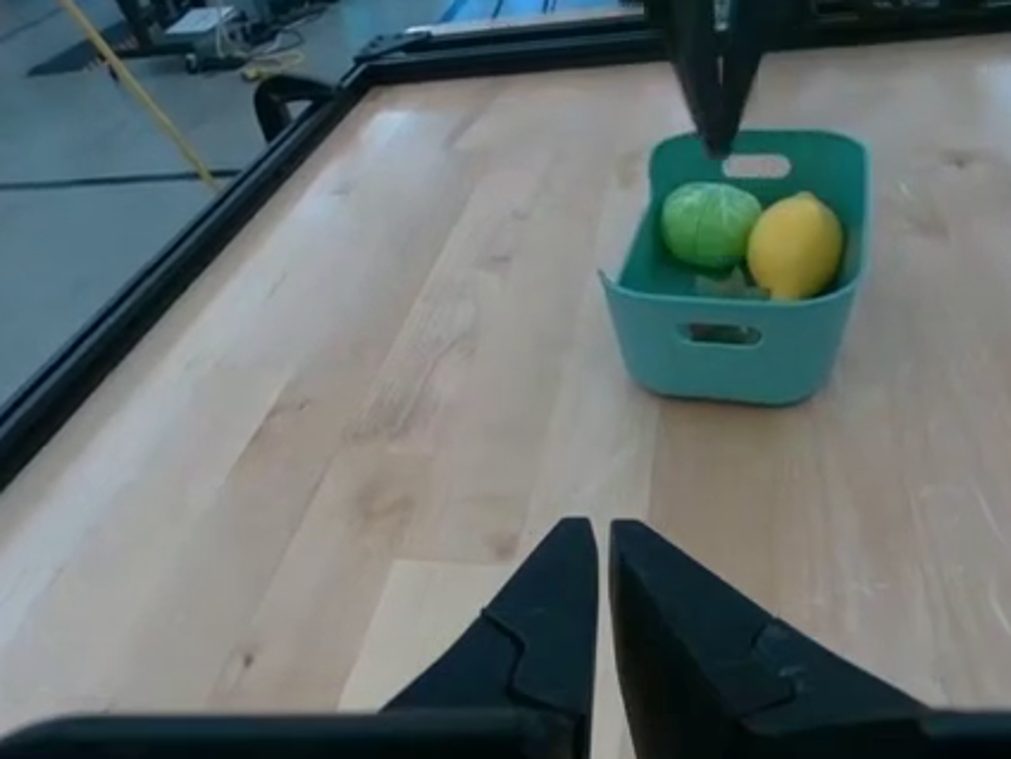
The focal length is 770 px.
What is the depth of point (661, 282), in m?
0.39
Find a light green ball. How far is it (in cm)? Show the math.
Location: (706, 223)
Edge pixels: (662, 209), (748, 238)
Span in the image = √((748 - 662)² + (238 - 209)²) = 91 px
Real span ≈ 4.6 cm
Distance from the camera = focal length × real span / span in the image = 770 × 4.6 / 91 = 38.9 cm
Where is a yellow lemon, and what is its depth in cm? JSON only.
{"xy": [795, 242], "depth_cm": 35.6}
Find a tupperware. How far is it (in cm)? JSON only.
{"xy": [735, 347], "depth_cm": 30.5}
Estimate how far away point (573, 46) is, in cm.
68.5
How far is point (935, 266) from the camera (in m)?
0.39
